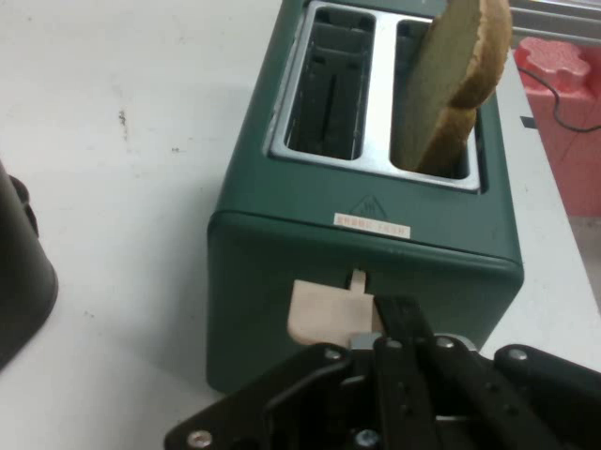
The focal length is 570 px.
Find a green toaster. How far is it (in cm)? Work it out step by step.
Pixel: (315, 205)
Opposite edges: (220, 195), (510, 195)
Size in the image = 510 - 220 = 290 px
True size ~ 12.4 cm
Depth = focal length * true size / size in the image = 570 * 12.4 / 290 = 24.4 cm
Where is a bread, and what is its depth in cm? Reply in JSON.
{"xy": [457, 69], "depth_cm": 26.0}
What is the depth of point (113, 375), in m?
0.334
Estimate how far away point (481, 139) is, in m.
0.272
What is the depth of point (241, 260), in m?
0.231
